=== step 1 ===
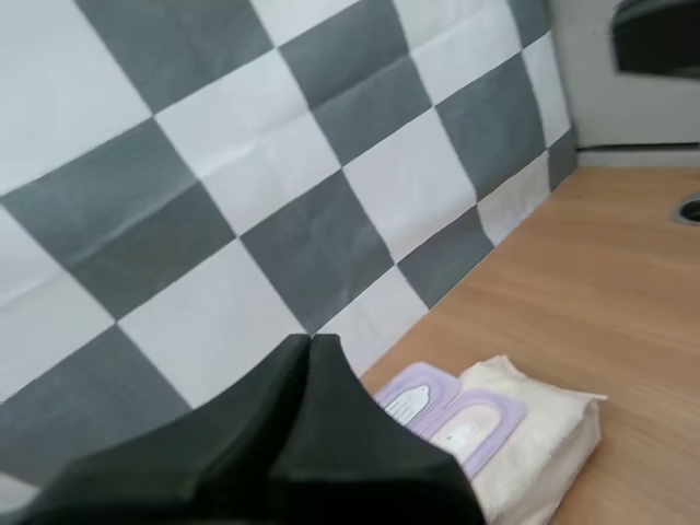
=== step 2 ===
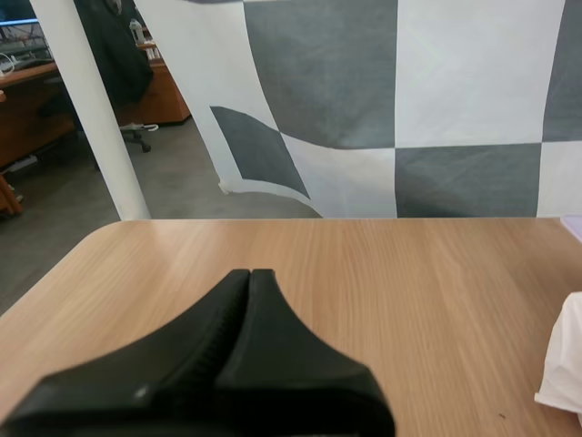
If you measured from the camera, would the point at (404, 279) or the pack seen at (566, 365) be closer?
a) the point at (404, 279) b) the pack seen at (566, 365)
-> b
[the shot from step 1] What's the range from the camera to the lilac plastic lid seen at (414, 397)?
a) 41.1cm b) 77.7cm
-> a
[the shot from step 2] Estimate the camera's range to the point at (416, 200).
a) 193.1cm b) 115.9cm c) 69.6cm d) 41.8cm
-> d
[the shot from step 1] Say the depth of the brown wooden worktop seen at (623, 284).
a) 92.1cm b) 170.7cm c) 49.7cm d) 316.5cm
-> c
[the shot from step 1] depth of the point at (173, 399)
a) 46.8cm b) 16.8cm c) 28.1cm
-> a
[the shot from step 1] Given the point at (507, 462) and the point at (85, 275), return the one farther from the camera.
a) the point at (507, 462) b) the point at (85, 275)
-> b
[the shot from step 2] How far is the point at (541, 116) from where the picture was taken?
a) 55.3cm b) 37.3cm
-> b
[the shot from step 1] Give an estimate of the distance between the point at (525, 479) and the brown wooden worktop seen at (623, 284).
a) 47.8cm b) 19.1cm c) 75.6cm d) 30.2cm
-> d
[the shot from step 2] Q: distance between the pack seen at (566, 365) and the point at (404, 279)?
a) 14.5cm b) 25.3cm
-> a
